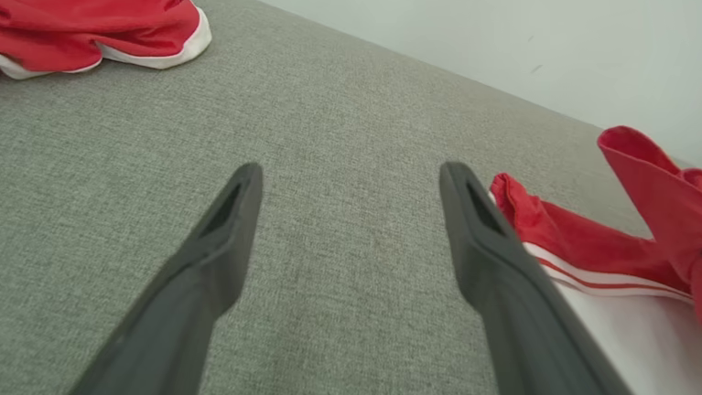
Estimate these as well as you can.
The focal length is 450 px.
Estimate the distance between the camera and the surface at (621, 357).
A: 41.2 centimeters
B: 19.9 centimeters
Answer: B
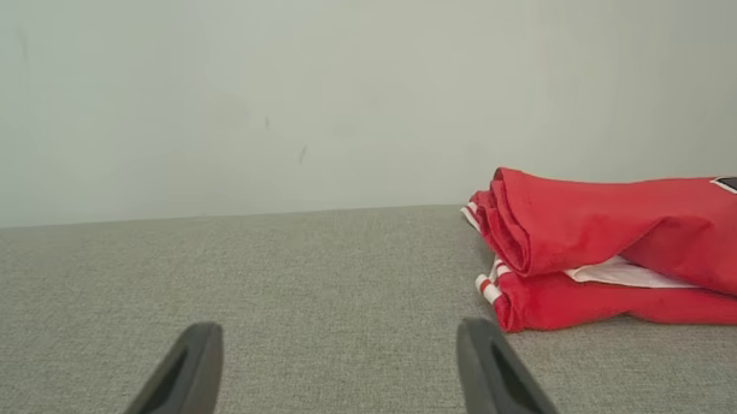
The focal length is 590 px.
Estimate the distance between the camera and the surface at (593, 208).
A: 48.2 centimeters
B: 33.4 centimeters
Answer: B
